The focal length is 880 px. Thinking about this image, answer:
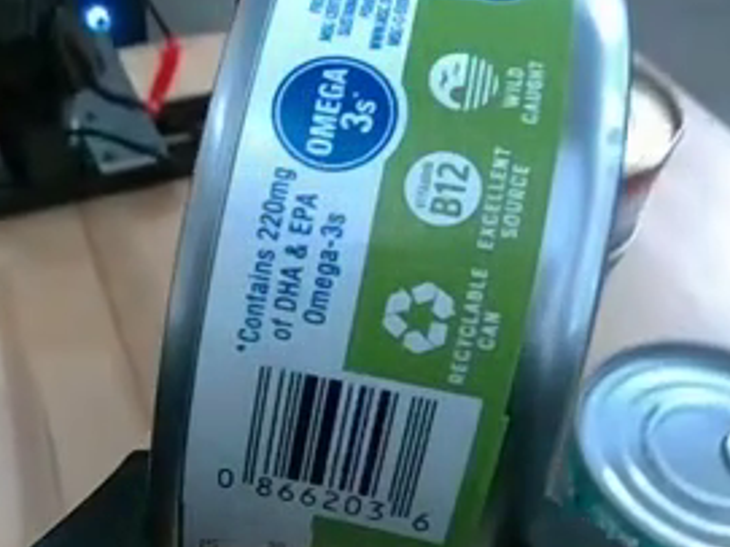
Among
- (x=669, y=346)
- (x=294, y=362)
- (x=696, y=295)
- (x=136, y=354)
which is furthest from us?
(x=136, y=354)

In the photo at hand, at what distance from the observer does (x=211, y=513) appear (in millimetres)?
81

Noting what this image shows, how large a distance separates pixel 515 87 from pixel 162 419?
4.3 centimetres

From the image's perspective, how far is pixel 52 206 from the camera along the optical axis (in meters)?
0.596

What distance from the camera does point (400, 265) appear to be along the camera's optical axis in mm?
77

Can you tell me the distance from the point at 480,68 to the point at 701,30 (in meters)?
2.679

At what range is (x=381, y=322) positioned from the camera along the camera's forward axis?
0.253ft

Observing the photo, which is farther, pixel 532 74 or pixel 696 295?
pixel 696 295

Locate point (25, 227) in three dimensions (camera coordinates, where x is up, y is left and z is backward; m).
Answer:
(0.032, 0.232, -0.577)

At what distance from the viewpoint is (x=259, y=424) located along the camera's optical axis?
7.8 centimetres

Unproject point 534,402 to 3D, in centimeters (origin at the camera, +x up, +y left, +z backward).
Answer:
(-1.1, -1.5, -7.9)

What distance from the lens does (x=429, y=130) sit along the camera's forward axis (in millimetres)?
79

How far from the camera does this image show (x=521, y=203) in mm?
79

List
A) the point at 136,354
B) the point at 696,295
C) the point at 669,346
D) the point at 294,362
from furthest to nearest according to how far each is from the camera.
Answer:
1. the point at 136,354
2. the point at 696,295
3. the point at 669,346
4. the point at 294,362

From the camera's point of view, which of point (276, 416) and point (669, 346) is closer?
point (276, 416)

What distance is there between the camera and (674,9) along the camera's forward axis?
262.0 centimetres

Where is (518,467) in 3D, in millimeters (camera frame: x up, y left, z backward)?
(-17, -13, -80)

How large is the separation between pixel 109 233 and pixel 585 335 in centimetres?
53.9

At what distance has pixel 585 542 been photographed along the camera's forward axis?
0.082 m

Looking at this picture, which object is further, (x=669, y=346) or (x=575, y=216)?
(x=669, y=346)

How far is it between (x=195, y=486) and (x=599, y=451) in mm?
216
